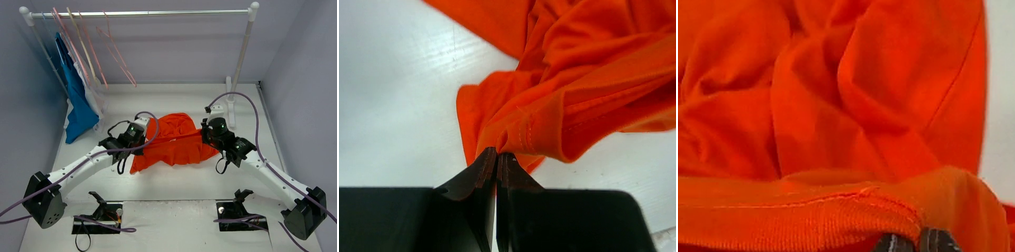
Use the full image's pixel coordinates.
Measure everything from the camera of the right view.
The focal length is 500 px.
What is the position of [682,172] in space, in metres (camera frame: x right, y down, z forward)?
(-0.095, 0.028, 0.306)

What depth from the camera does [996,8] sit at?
336 mm

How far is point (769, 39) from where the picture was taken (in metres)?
0.333

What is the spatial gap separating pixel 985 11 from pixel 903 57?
0.068m

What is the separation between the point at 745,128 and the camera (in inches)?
12.17

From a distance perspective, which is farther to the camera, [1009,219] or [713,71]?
[713,71]

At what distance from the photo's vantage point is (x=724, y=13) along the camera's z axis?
1.118 feet

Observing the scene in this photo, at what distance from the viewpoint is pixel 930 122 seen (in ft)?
1.051

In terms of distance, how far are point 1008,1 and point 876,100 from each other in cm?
11.6

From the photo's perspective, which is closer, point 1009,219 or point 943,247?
point 943,247

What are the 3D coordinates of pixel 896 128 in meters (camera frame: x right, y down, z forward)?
(0.032, 0.002, 0.316)

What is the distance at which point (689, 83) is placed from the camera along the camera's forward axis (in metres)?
0.333

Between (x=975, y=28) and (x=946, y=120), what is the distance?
6.6 cm

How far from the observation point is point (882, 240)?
0.125 m

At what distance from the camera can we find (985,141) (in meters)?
0.316

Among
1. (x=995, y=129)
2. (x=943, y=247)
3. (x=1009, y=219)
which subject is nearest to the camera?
(x=943, y=247)
